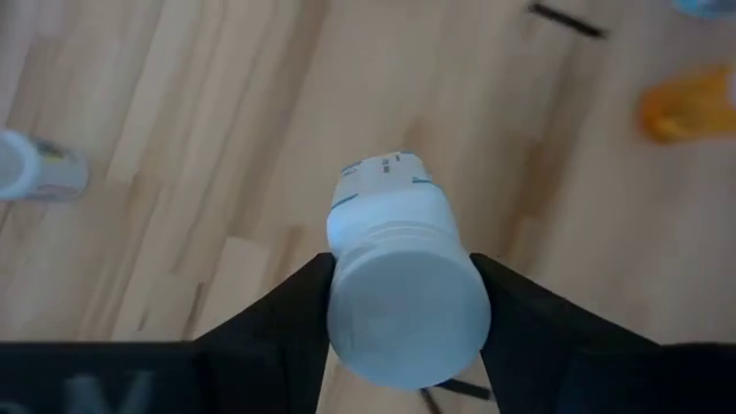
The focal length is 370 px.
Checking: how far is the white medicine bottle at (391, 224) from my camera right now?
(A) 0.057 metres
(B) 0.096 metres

B

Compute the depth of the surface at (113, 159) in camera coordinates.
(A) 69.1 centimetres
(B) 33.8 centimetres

B

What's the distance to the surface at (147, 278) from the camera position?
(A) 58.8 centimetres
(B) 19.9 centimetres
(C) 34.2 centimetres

C

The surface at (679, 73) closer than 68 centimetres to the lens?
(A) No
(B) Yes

B

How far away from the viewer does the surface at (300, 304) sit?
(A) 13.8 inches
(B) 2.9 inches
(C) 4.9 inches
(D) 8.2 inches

B

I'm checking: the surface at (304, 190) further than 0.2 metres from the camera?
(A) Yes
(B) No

A

